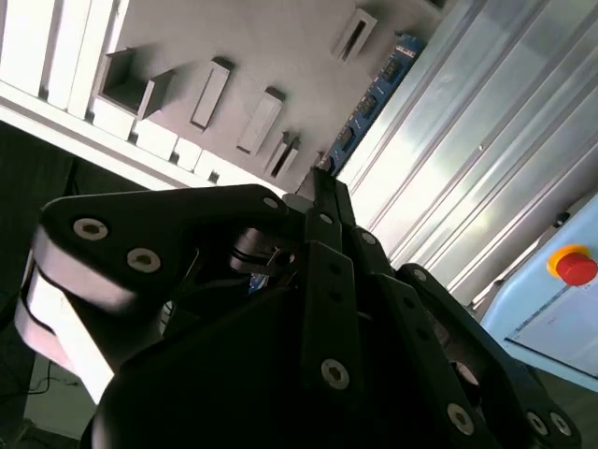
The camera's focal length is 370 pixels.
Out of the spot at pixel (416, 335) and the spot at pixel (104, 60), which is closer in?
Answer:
The spot at pixel (416, 335).
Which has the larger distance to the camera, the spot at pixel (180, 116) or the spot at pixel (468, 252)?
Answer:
The spot at pixel (468, 252).
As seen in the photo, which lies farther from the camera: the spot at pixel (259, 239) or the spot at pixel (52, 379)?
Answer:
The spot at pixel (52, 379).
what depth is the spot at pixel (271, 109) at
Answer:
30.0 cm.
